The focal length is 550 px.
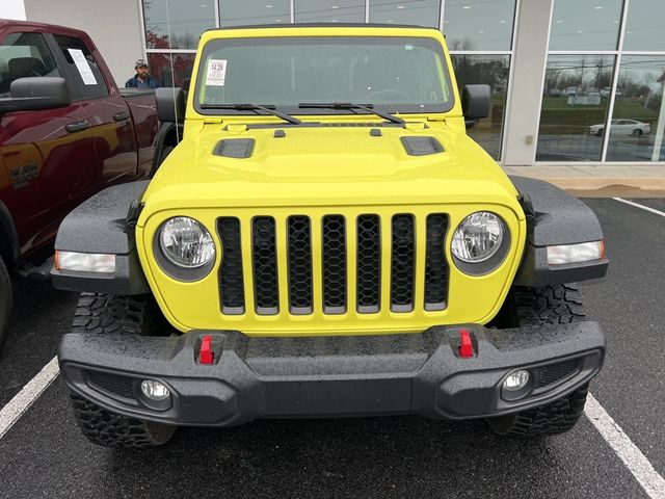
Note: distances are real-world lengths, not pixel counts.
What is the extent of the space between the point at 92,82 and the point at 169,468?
3473 mm

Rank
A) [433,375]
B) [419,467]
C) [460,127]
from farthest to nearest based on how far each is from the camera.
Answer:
[460,127]
[419,467]
[433,375]

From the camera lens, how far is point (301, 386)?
1875 mm

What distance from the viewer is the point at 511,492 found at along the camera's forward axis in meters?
2.36

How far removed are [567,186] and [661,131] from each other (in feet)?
11.4

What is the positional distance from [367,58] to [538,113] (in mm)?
7749

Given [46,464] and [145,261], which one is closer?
[145,261]

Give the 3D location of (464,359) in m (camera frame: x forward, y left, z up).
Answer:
(1.91, -0.46, -0.38)

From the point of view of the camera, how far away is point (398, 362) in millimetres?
1901

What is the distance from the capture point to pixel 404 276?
207 centimetres

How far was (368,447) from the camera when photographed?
2645 mm

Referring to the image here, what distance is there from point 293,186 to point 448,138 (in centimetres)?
115

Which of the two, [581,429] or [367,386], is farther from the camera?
[581,429]

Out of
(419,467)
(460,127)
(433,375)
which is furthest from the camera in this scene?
(460,127)

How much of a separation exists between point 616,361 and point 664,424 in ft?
2.27

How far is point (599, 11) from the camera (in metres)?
9.71

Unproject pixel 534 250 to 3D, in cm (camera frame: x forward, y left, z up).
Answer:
(207, -76, 0)

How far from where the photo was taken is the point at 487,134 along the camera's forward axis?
10.3 meters

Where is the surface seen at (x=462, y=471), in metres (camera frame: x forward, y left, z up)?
(2.49, -0.59, -1.00)

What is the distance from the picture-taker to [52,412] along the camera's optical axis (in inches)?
115

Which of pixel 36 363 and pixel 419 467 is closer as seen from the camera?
pixel 419 467

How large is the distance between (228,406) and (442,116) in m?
2.12

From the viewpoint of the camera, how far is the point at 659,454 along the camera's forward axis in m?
2.58
